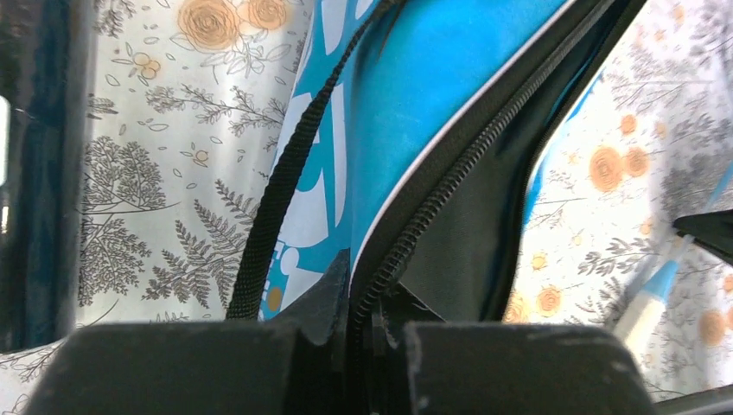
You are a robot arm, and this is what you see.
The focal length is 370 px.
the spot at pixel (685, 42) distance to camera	40 centimeters
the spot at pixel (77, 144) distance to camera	20 centimeters
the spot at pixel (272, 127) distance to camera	26 centimeters
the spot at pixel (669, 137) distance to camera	39 centimeters
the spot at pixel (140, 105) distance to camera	24 centimeters
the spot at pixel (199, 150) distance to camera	25 centimeters
